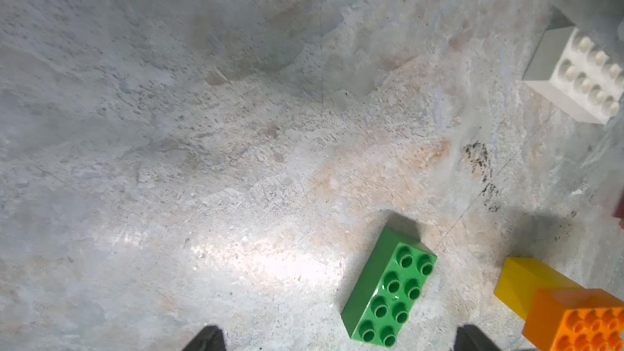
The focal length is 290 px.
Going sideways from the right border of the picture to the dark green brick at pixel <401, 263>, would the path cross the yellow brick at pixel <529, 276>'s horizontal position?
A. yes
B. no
A. yes
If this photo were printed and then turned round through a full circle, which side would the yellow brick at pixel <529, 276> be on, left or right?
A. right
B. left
A. right
